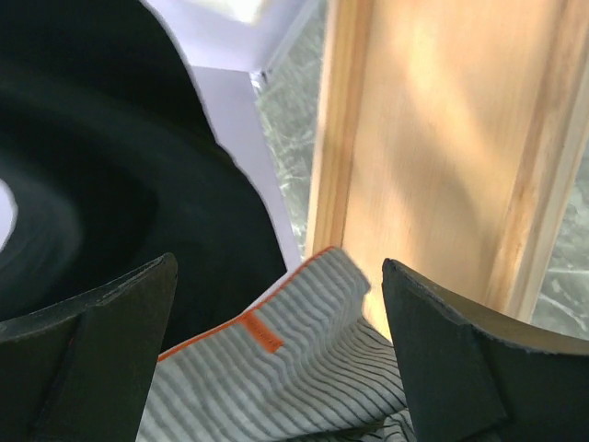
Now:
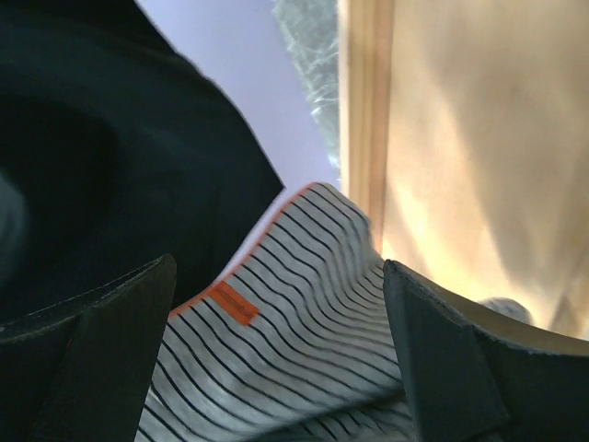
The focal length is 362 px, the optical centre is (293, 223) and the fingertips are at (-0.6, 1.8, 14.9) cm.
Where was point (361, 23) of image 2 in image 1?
[334, 124]
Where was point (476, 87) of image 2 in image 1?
[416, 175]
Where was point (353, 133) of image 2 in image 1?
[321, 206]
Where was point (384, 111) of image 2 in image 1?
[345, 190]
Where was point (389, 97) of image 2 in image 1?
[350, 179]
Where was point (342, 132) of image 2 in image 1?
[311, 205]
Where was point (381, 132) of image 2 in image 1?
[342, 205]
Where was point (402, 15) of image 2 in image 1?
[364, 122]
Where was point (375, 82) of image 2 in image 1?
[340, 167]
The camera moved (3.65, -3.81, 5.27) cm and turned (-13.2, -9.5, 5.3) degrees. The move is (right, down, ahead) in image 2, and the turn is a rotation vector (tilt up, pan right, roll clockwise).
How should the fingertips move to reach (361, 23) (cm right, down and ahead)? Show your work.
In image 1: (334, 124)
Lens distortion: small
Without the rotation = (334, 124) rotated by (13.2, 9.5, -5.3) degrees = (389, 14)
Disparity in x = 389 − 361 = 28 px
Pixels from centre = 389 − 293 = 96 px
Depth = (focal length × move right − pixels from centre × move ahead) / disparity = (362 × 3.65 − 96 × 5.27) / 28 = (1321.3 − 505.92) / 28 = 815.38 / 28 = 29.1 cm
Right of the camera ≈ 5.5 cm
Down from the camera ≈ -16.3 cm
From the fingertips = (right, down, depth) − fingertips = (5.5, -16.3, 29.1) − (-0.6, 1.8, 14.9) = (6.1, -18.1, 14.2) cm
Would the fingertips close on that exact spot? no
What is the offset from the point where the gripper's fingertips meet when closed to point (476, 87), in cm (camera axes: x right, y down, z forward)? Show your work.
In image 1: (416, 175)
Lens distortion: small, but the point shifts too little to triangulate reliably
Estimated depth ≈ 25.6 cm
Right of the camera ≈ 13.1 cm
Down from the camera ≈ -9.8 cm
From the fingertips = (right, down, depth) − fingertips = (13.1, -9.8, 25.6) − (-0.6, 1.8, 14.9) = (13.7, -11.6, 10.7) cm
Would the fingertips close on that exact spot? no
